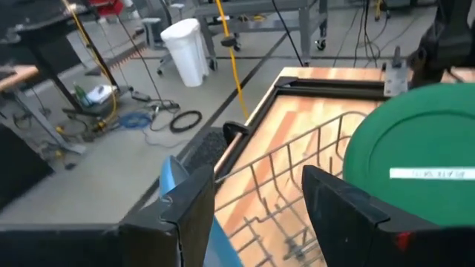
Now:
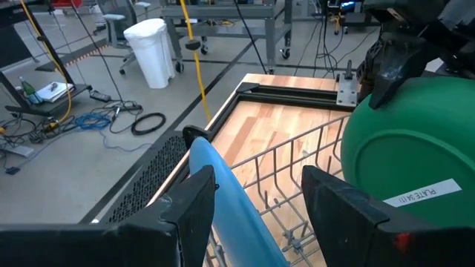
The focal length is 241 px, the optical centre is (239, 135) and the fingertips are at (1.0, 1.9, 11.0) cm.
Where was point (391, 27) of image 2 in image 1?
[459, 6]
